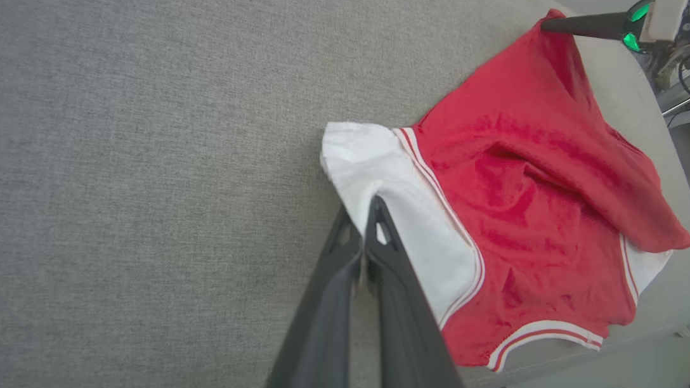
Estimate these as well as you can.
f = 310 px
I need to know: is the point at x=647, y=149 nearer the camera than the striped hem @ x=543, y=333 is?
nope
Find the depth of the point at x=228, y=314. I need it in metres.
Depth: 0.172m.
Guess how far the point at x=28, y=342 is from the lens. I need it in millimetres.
It's about 139mm away.
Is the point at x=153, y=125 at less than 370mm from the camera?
yep
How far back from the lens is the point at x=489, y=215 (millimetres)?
Roughly 249mm from the viewpoint.
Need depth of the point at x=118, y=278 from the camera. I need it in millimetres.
The depth is 155mm.
